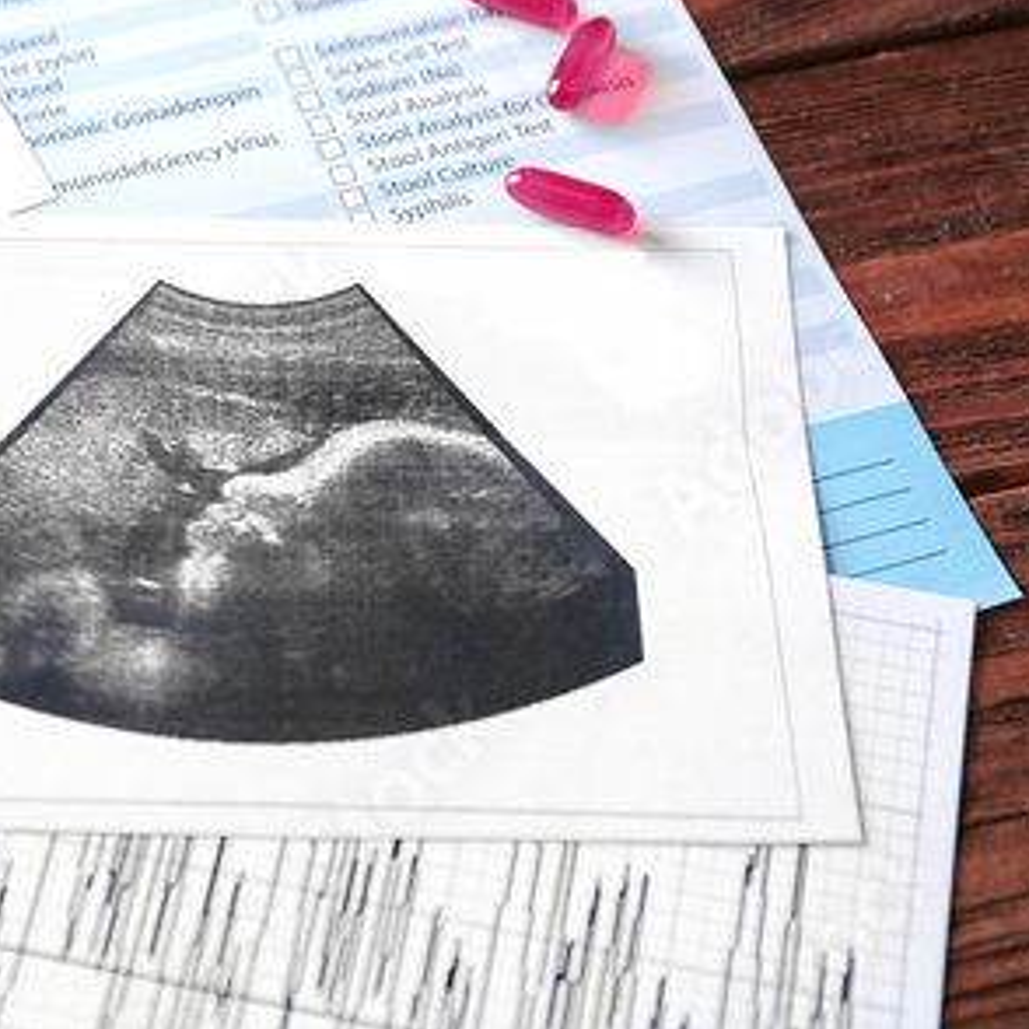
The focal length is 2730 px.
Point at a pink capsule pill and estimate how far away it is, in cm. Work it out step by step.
Pixel: (572, 201)
Edges: (505, 180), (635, 222)
Size in pixels = √((635 - 505)² + (222 - 180)²) = 137 px
Physical size ≈ 2.0 cm
Distance from the camera = focal length · physical size / size in pixels = 2730 · 2.0 / 137 = 39.9 cm
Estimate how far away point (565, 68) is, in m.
0.415
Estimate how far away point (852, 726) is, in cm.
36.8
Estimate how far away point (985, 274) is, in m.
0.404
